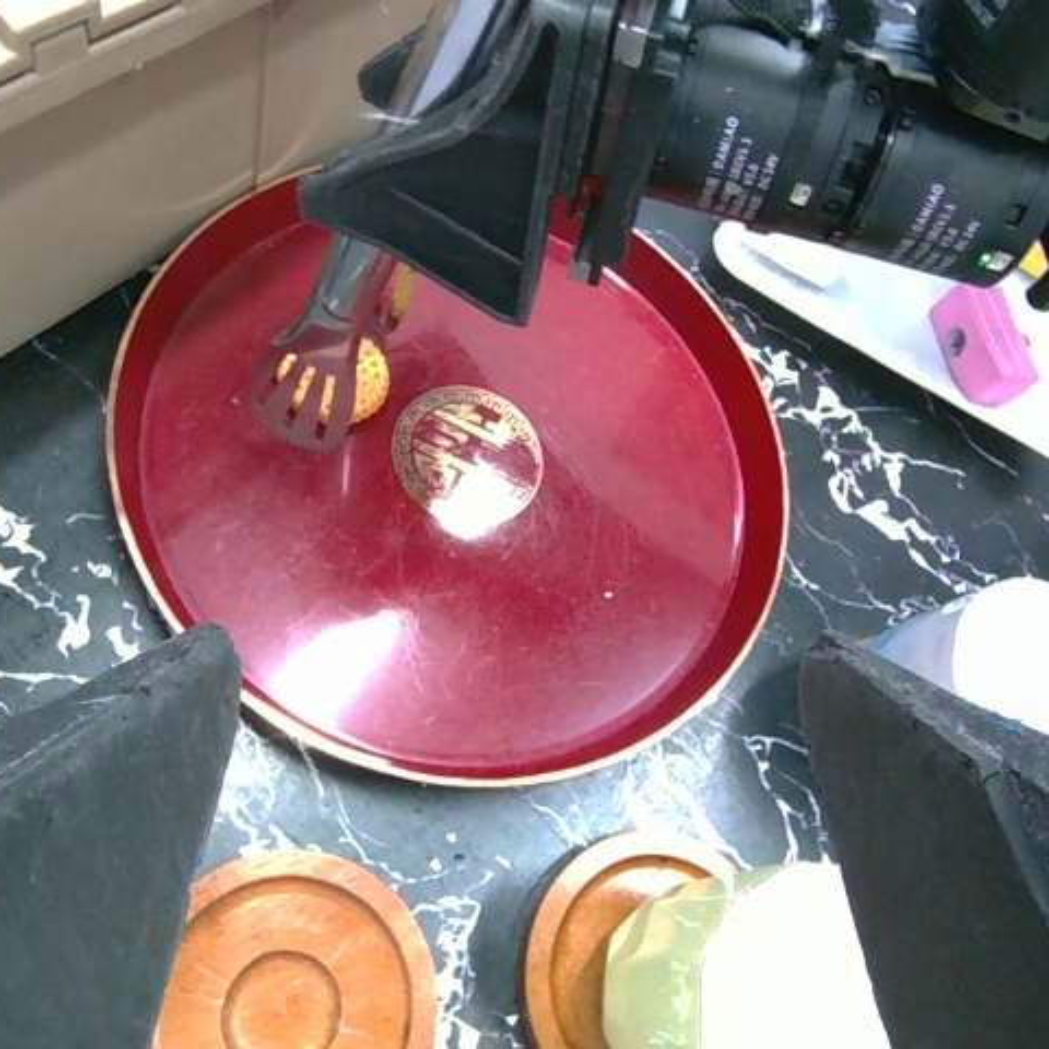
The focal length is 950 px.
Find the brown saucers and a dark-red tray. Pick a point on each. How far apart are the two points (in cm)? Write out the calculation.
Brown saucers: at (289, 973), depth ≈ 33.3 cm
Dark-red tray: at (497, 634), depth ≈ 40.6 cm
Gap across the image ≈ 13.3 cm
Depth gap = 40.6 − 33.3 = 7.3 cm
Distance = √(gap across the image² + depth gap²) = √(13.3² + 7.3²) = 15.2 cm
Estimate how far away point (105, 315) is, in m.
0.41
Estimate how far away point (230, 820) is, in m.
0.35
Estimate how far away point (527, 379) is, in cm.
45.8
